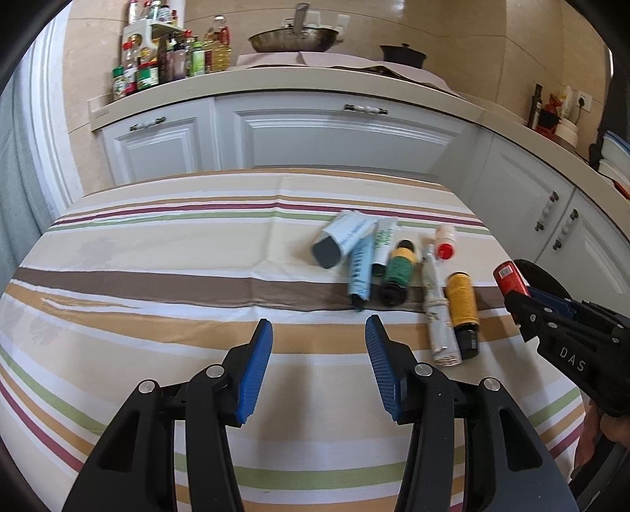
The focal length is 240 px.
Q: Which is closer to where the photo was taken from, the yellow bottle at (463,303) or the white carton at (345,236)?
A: yellow bottle
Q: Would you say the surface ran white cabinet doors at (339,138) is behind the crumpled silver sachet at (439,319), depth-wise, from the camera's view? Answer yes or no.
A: yes
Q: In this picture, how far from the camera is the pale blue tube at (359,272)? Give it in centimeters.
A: 17.9
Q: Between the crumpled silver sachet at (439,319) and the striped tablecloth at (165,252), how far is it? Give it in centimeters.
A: 25.1
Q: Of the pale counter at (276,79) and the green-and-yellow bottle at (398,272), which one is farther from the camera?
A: pale counter
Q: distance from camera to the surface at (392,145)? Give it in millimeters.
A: 619
